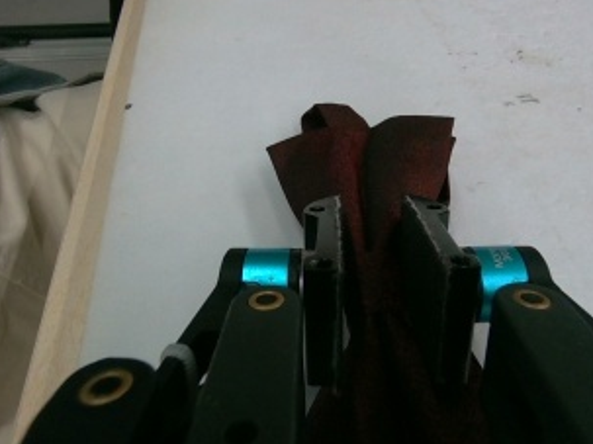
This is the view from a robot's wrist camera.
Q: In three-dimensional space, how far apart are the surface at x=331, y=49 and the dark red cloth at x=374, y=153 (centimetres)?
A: 8.7 cm
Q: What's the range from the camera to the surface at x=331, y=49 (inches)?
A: 7.6 in
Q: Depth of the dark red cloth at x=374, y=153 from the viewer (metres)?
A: 0.129 m
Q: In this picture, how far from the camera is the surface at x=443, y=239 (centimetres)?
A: 8.1 cm
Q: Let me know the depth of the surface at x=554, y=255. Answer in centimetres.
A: 12.6 cm
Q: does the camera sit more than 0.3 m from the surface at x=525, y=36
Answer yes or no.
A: no
